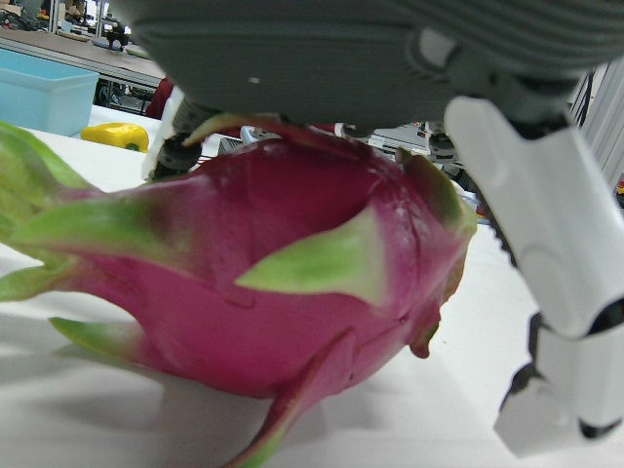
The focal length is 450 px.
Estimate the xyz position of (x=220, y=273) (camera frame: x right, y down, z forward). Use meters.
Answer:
(-0.025, 0.011, 0.121)

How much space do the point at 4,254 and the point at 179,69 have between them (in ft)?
0.67

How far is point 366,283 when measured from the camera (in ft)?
0.39

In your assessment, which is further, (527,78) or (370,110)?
(370,110)

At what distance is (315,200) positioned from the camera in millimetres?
123

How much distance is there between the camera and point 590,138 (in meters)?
0.55

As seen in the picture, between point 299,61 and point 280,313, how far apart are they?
0.07 metres

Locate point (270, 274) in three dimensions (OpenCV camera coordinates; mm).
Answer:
(-10, 10, 107)

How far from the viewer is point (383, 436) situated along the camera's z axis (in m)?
0.18

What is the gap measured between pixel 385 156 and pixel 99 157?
0.37 metres

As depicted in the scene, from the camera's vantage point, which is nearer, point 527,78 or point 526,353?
point 527,78

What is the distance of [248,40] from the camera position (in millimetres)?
77

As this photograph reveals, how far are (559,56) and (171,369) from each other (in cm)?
15.7

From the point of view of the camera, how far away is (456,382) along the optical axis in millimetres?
233

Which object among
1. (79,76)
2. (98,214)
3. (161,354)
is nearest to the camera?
(98,214)

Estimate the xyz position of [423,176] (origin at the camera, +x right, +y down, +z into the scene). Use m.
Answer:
(0.036, -0.018, 0.145)

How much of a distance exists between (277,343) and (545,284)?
8.0 centimetres

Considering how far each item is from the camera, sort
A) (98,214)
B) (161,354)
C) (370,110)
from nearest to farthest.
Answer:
(370,110), (98,214), (161,354)

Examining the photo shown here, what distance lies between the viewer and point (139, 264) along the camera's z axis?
12.8 cm

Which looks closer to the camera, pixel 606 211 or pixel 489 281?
pixel 606 211

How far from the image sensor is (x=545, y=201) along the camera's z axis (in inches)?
2.82

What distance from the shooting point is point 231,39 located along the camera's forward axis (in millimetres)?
77

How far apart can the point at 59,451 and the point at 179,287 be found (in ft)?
0.22
